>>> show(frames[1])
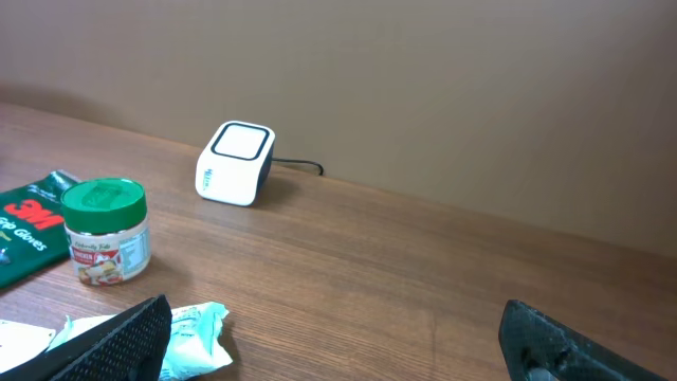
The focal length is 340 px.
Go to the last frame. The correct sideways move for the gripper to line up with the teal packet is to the left.
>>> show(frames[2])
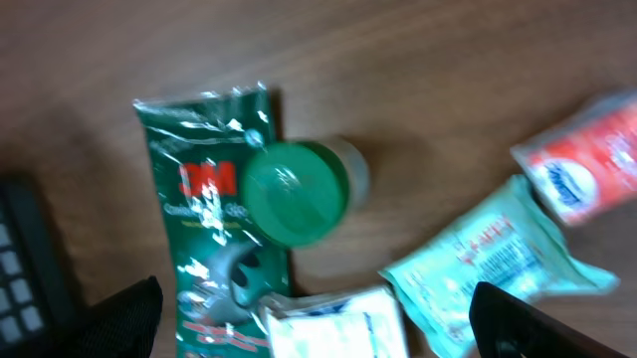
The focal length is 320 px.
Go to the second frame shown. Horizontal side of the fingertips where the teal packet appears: right
